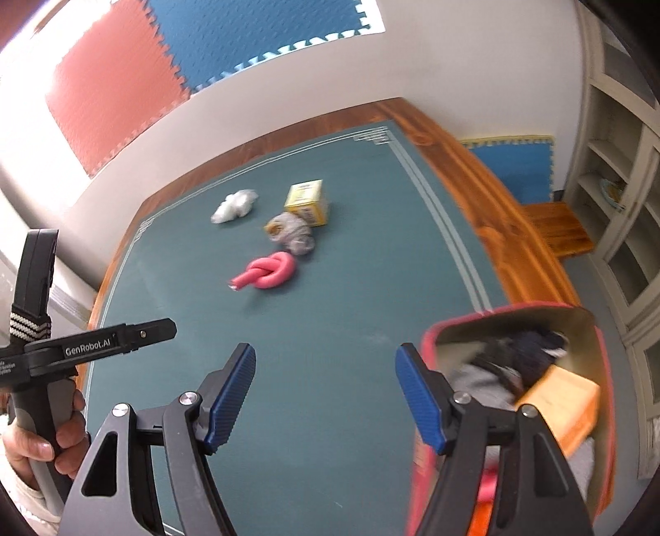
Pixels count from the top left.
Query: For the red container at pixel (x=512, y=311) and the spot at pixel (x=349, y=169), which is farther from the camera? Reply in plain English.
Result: From the camera's viewpoint, the farther of the red container at pixel (x=512, y=311) and the spot at pixel (x=349, y=169) is the spot at pixel (x=349, y=169).
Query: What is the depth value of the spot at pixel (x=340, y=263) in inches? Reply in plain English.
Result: From the viewpoint of this photo, the spot at pixel (x=340, y=263) is 12.2 inches away.
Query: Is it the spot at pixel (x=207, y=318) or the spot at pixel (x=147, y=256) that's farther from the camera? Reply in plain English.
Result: Between the spot at pixel (x=207, y=318) and the spot at pixel (x=147, y=256), the object deeper in the scene is the spot at pixel (x=147, y=256).
